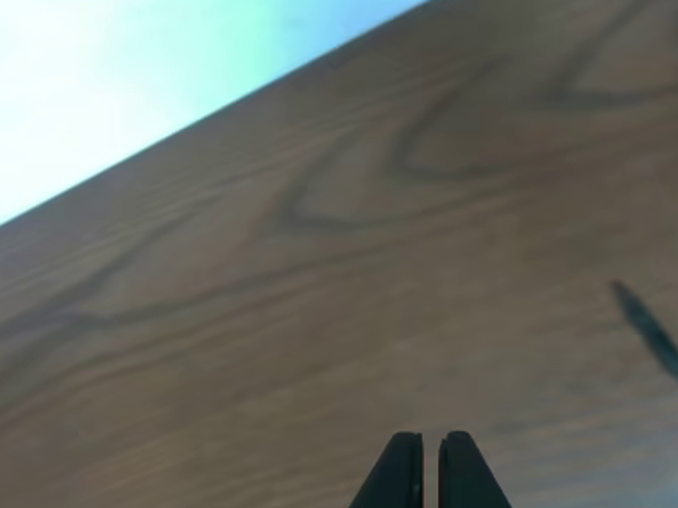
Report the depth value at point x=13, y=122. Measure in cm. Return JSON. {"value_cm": 41.7}
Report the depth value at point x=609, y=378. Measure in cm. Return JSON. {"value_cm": 31.1}
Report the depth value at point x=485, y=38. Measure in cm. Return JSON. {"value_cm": 37.8}
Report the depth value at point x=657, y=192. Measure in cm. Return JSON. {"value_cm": 31.7}
